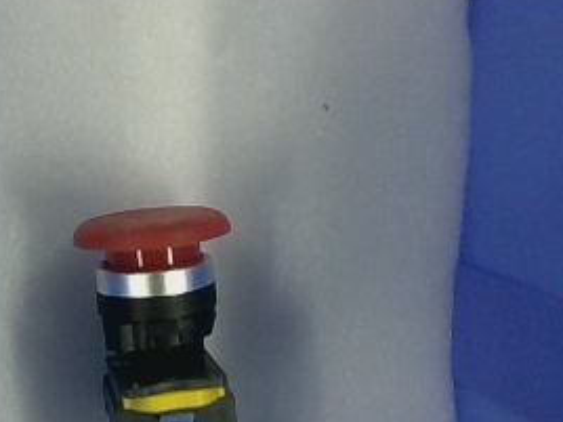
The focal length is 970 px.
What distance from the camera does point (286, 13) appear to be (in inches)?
10.62

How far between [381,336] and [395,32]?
8.7 centimetres

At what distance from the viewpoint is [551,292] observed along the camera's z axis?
0.808 feet

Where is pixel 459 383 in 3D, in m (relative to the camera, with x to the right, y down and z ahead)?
(0.051, 0.050, 0.291)

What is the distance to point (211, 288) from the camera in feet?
0.793

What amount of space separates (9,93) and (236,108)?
0.205 ft

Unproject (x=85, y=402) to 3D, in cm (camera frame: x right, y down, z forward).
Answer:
(-5.5, 5.4, 26.8)

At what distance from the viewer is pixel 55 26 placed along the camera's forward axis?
0.256 meters

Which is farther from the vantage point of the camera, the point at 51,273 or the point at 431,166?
the point at 431,166

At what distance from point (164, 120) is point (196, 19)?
0.095 feet

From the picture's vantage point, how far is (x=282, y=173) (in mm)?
275

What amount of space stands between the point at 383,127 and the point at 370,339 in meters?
0.061

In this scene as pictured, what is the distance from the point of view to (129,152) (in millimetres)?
265

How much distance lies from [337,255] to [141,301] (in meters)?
0.069

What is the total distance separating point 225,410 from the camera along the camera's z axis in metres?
0.238

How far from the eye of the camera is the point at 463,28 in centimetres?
28.2

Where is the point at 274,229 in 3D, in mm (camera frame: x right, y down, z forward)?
(-2, 5, 276)

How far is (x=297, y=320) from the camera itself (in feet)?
0.922

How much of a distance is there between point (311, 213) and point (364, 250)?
1.9 cm
